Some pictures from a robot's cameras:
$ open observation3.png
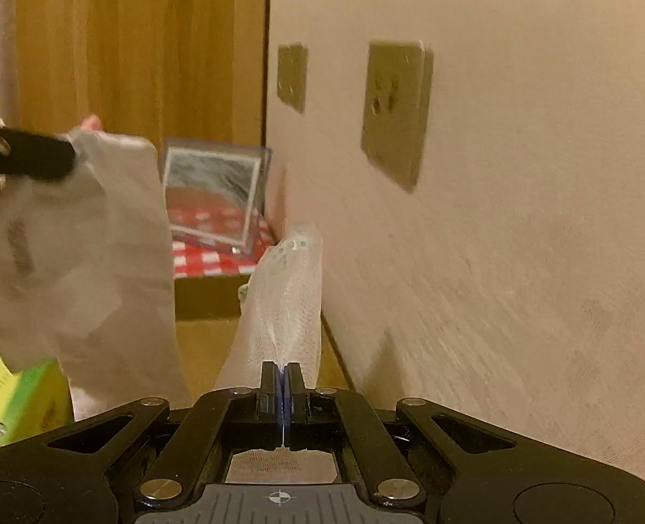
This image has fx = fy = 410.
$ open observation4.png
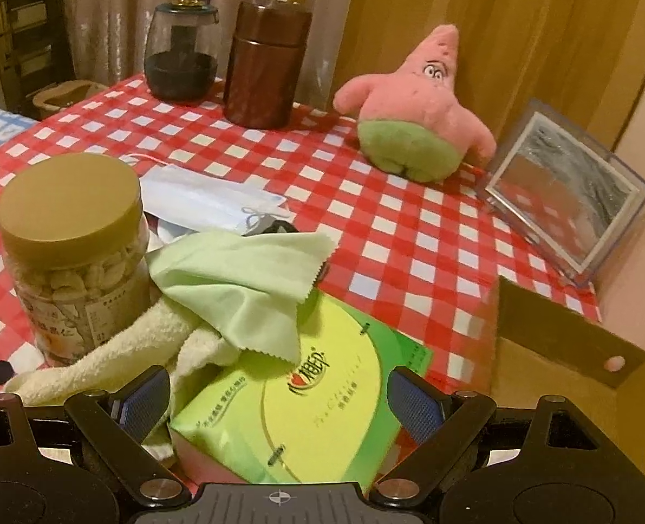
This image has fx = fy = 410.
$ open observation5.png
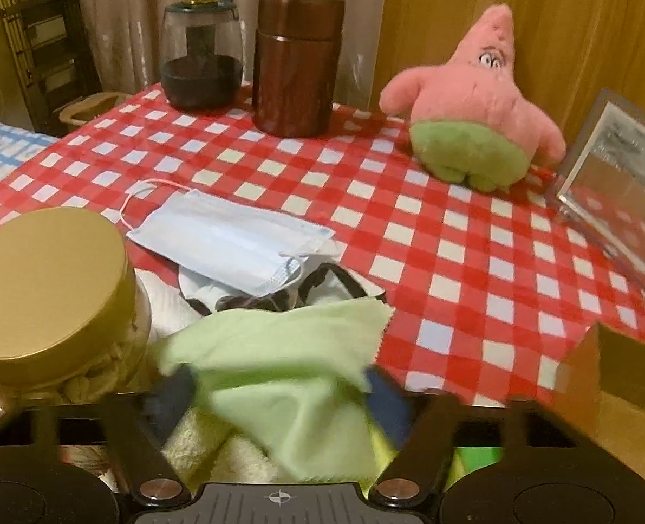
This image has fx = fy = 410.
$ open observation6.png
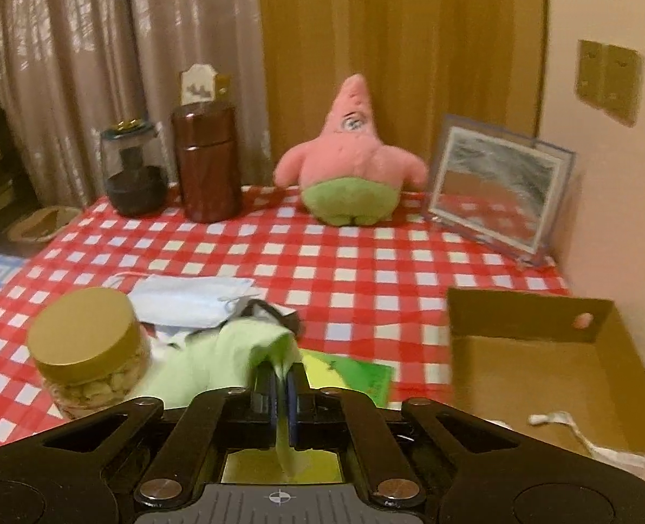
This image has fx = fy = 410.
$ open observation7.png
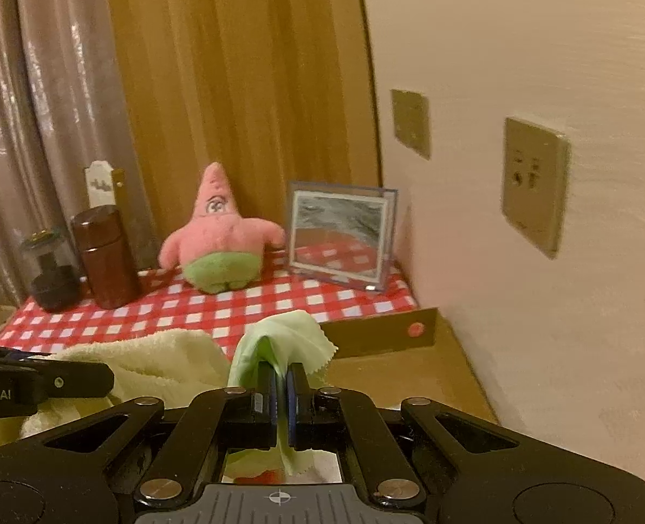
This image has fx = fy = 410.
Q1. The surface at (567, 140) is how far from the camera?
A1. ~8.8 inches.

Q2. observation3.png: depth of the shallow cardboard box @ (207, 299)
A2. ~19.0 inches.

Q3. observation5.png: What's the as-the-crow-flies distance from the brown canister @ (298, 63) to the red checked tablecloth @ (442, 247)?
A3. ~10.9 inches.

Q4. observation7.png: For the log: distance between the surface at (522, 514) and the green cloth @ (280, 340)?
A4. ~4.0 inches.

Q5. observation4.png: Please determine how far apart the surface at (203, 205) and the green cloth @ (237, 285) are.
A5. ~7.6 inches.

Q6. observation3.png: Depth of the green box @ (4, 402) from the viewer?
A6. ~9.4 inches.

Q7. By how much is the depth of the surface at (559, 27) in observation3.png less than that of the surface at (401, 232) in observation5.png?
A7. 11.0 inches.

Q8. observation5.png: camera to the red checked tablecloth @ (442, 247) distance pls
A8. ~15.1 inches.

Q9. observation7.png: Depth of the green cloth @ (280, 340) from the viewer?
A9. ~5.5 inches.

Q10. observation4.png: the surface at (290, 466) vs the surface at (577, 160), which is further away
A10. The surface at (577, 160).

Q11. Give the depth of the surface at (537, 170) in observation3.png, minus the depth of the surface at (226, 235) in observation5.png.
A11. -6.9 inches.

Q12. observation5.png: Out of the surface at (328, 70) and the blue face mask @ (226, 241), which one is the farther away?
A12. The surface at (328, 70).

